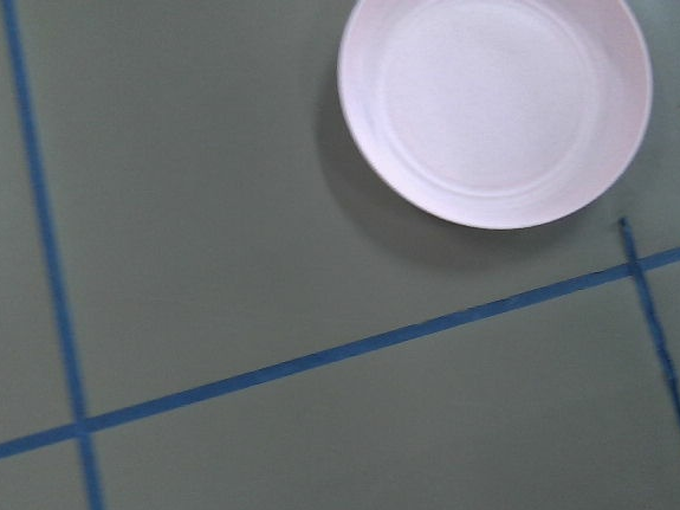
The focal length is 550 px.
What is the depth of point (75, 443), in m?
0.367
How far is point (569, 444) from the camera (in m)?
0.385
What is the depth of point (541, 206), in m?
0.391
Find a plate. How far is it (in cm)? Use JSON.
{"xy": [499, 111], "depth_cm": 40.7}
